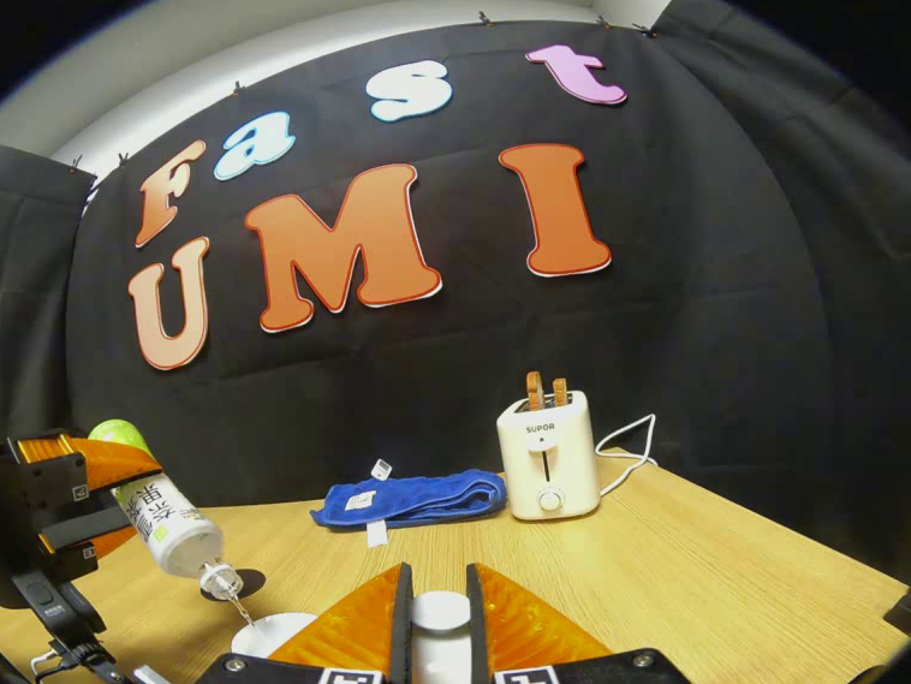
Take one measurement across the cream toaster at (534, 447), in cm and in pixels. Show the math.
Real size ≈ 10.8 cm
Edges: (501, 452), (593, 440)
Size in the image = sqrt((593 - 501)^2 + (452 - 440)^2) = 93 px
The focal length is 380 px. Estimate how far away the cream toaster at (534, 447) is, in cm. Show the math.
Distance = focal length * real size / size in the image = 380 * 10.8 / 93 = 44.1 cm
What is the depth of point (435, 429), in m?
0.650
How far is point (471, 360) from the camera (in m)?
0.618
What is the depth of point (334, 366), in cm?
65.0
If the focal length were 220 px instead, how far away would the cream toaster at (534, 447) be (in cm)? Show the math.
Distance = focal length * real size / size in the image = 220 * 10.8 / 93 = 25.5 cm
